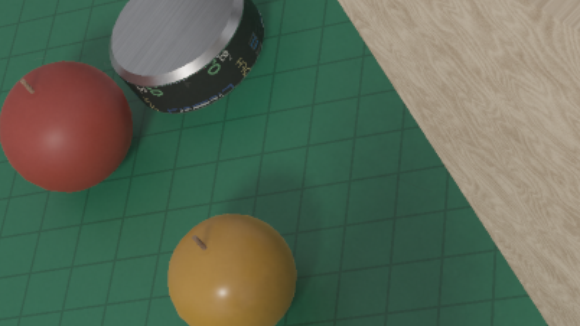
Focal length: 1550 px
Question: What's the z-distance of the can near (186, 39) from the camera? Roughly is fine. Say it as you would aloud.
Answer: eighty-six centimetres

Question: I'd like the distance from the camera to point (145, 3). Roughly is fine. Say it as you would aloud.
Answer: eighty-nine centimetres

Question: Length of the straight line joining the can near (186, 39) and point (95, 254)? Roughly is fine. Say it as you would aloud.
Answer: thirteen centimetres

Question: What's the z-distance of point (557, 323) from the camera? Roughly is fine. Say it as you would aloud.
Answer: fifty-three centimetres

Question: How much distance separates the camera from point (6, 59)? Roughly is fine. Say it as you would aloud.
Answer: ninety-seven centimetres

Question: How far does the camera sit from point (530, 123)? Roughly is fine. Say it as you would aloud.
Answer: thirty-five centimetres

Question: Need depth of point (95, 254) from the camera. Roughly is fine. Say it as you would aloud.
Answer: eighty-five centimetres

